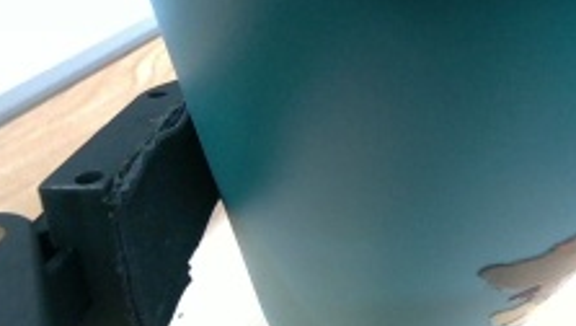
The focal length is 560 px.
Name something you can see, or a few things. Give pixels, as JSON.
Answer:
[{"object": "cup", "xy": [455, 97]}]

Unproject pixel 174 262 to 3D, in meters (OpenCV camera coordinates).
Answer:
(-0.017, 0.015, 0.090)

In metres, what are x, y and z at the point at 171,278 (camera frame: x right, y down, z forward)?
(-0.017, 0.017, 0.089)

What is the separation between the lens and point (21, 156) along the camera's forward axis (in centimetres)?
22.2

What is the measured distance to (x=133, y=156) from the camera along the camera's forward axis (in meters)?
0.082

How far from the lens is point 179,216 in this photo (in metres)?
0.091

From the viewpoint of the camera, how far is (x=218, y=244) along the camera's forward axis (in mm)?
198

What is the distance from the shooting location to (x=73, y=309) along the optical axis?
78 millimetres

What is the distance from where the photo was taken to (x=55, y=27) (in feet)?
0.835

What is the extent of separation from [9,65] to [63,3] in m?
0.045

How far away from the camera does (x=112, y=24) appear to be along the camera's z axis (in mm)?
259

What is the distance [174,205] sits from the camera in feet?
0.292
